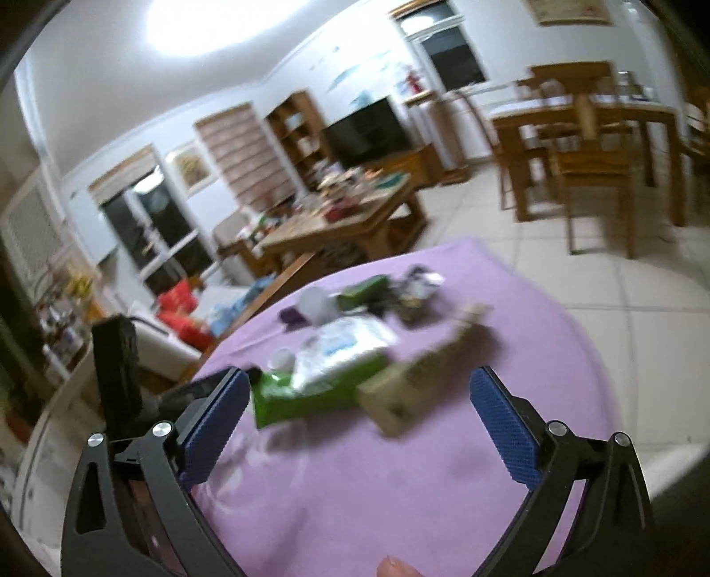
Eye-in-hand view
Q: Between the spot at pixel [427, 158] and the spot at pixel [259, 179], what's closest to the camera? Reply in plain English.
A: Checking the spot at pixel [427, 158] against the spot at pixel [259, 179], the one with less depth is the spot at pixel [427, 158].
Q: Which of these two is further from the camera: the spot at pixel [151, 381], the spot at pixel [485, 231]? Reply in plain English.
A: Of the spot at pixel [151, 381] and the spot at pixel [485, 231], the more distant from the viewpoint is the spot at pixel [485, 231].
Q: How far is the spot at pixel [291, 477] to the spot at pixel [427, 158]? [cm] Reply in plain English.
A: The spot at pixel [291, 477] and the spot at pixel [427, 158] are 328.3 centimeters apart.
